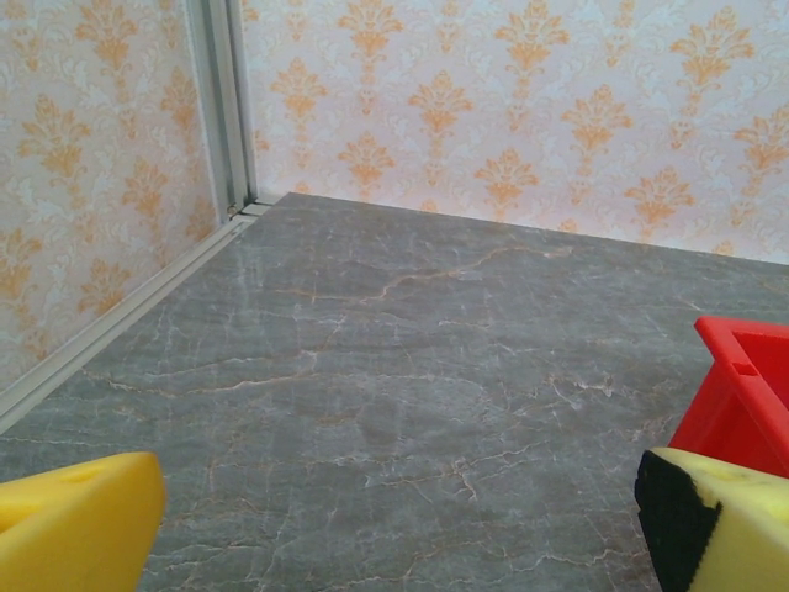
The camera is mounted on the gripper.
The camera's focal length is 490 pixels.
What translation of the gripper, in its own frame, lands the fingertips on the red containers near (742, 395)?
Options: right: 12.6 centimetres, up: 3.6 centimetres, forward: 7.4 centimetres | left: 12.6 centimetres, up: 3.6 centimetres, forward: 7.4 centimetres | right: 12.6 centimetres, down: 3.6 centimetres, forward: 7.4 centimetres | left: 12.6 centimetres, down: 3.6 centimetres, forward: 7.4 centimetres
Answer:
right: 12.6 centimetres, down: 3.6 centimetres, forward: 7.4 centimetres
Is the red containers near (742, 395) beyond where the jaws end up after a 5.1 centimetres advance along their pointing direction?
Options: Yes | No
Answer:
Yes
